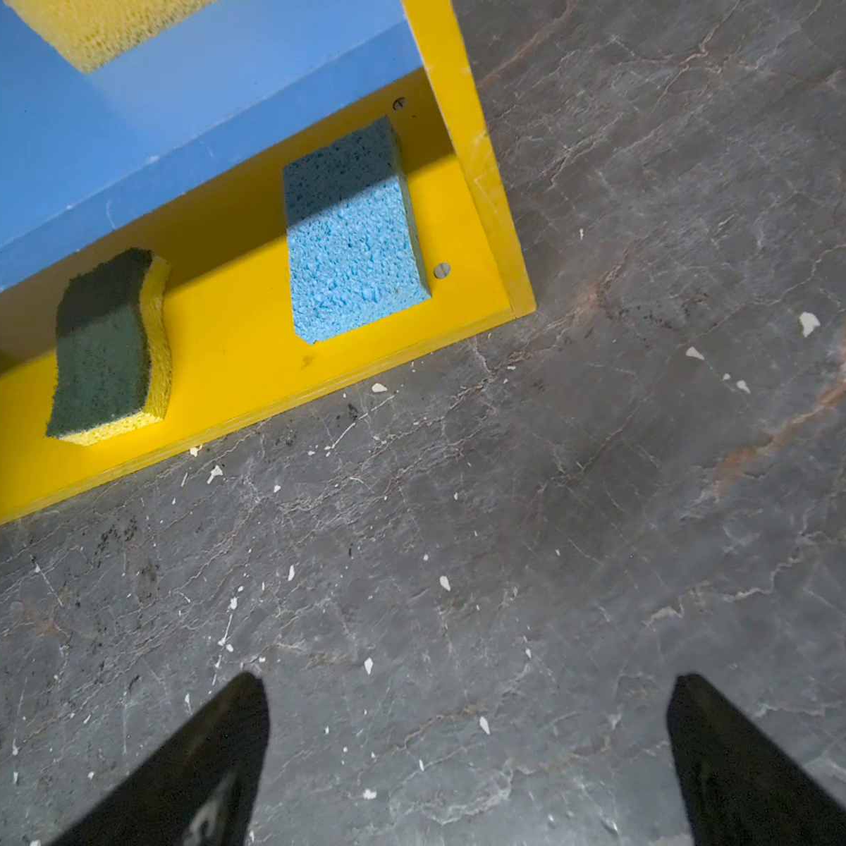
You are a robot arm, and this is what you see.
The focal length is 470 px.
Prompt: Tell me the horizontal and vertical moves to align the end effector with the light blue sponge near (x=354, y=254). Measure in m. Answer in JSON. Count left and down as positive.
Response: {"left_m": 0.069, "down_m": -0.049}

Prompt: How far would the fingers have to move in a straight line to touch the wavy sponge near (x=111, y=397), in m? Answer in JSON.
Response: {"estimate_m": 0.284}

Prompt: How far forward must the end effector still travel before its fingertips draw even with the light blue sponge near (x=354, y=254), in m? Answer in JSON.
Response: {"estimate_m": 0.212}

